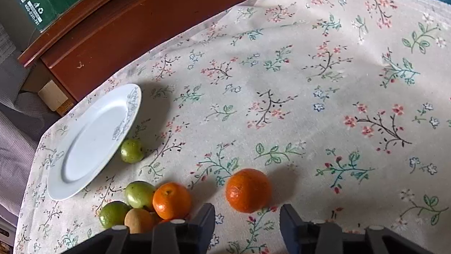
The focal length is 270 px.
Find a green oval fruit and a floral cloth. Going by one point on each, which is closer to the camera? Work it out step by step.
Green oval fruit: pixel (130, 150), depth ~ 27.9 cm
Floral cloth: pixel (378, 103), depth ~ 21.6 cm
Depths: 21.6 < 27.9
Closer: floral cloth
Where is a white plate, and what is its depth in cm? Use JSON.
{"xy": [94, 137], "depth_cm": 35.9}
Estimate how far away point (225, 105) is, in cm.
29.7
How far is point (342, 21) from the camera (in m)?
0.297
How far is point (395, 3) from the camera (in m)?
0.180
